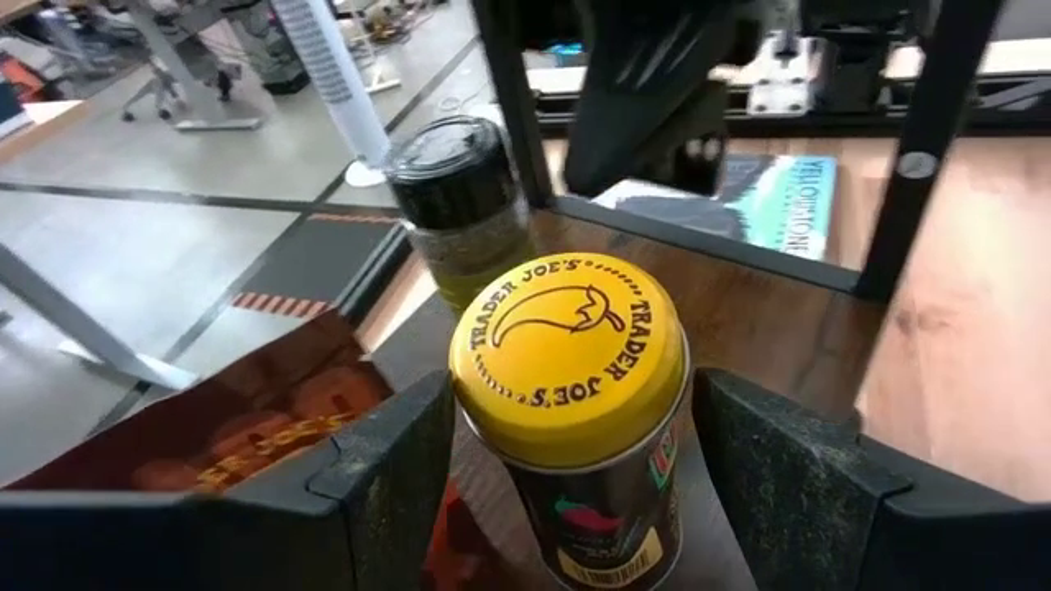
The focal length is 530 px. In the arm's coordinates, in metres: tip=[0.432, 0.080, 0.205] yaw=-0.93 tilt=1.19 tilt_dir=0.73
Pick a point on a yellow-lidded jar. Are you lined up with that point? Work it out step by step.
Yellow-lidded jar: at (572, 365)
Where the gripper would land if lowered vertically: (577, 392)
Gap right in the image ≈ 0.001 m
Gap up in the image ≈ -0.003 m
Image right, in the arm's axes = (cos(yaw), sin(yaw)) = (cos(-0.93), sin(-0.93)) = (0.598, -0.802)
Image up, in the arm's axes = (-sin(yaw), cos(yaw)) = (0.802, 0.598)
Move = gap right · image right + gap up · image up = 0.001 · (0.598, -0.802) + (-0.003) · (0.802, 0.598) = (-0.002, -0.003) m
Goal = tip + move = (0.432, 0.080) + (-0.002, -0.003) = (0.430, 0.077) m
Length of the move = √((-0.002)² + (-0.003)²) = 0.004 m
Lined up (within 0.02 m)? 0.004 < 0.02, so yes
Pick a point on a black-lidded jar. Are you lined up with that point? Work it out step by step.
Black-lidded jar: at (457, 186)
Where the gripper would land if lowered vertically: (577, 392)
Gap right in the image ≈ -0.034 m
Gap up in the image ≈ 0.090 m
Image right, in the arm's axes = (cos(yaw), sin(yaw)) = (cos(-0.93), sin(-0.93)) = (0.598, -0.802)
Image up, in the arm's axes = (-sin(yaw), cos(yaw)) = (0.802, 0.598)
Move = gap right · image right + gap up · image up = -0.034 · (0.598, -0.802) + 0.090 · (0.802, 0.598) = (0.052, 0.081) m
Goal = tip + move = (0.432, 0.080) + (0.052, 0.081) = (0.484, 0.161) m
Length of the move = √(0.052² + 0.081²) = 0.096 m
Lined up (within 0.02 m)? 0.096 ≥ 0.02, so no
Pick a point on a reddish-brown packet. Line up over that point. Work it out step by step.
Reddish-brown packet: at (247, 417)
Where the gripper would land if lowered vertically: (577, 392)
Gap right in the image ≈ -0.069 m
Gap up in the image ≈ -0.002 m
Image right, in the arm's axes = (cos(yaw), sin(yaw)) = (cos(-0.93), sin(-0.93)) = (0.598, -0.802)
Image up, in the arm's axes = (-sin(yaw), cos(yaw)) = (0.802, 0.598)
Move = gap right · image right + gap up · image up = -0.069 · (0.598, -0.802) + (-0.002) · (0.802, 0.598) = (-0.043, 0.054) m
Goal = tip + move = (0.432, 0.080) + (-0.043, 0.054) = (0.389, 0.134) m
Length of the move = √((-0.043)² + 0.054²) = 0.069 m
Lined up already (within 0.02 m)? 0.069 ≥ 0.02, so no
